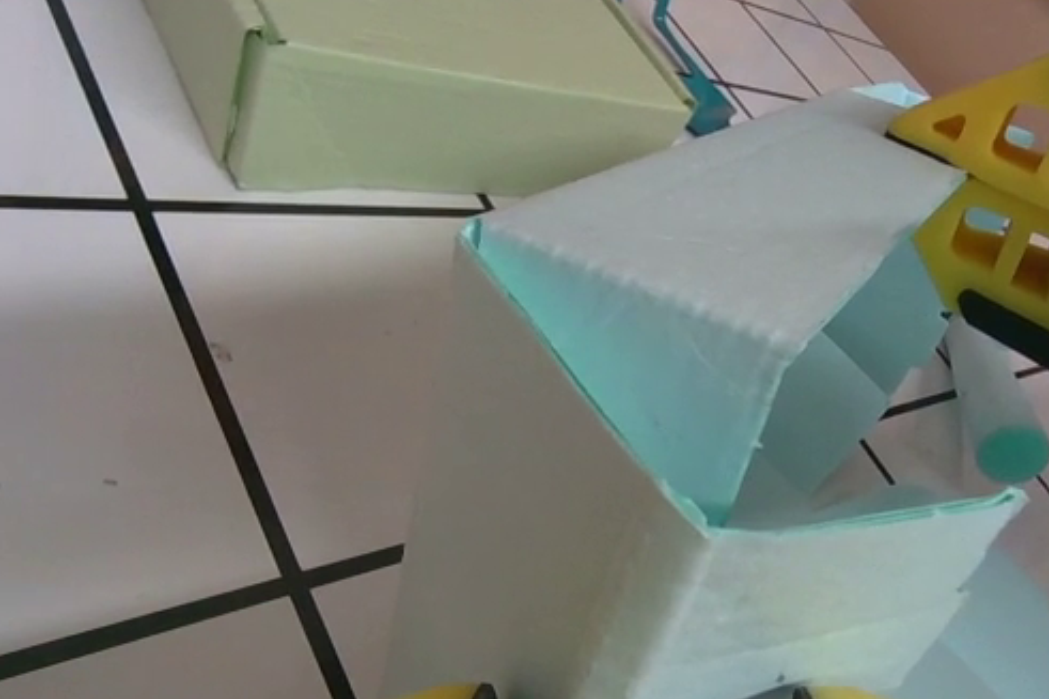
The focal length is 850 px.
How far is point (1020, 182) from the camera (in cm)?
15.1
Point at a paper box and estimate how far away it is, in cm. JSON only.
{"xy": [686, 325], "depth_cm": 8.4}
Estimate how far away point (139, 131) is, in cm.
20.6
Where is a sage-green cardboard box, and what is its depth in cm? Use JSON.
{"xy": [359, 43], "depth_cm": 20.7}
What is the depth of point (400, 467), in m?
0.19
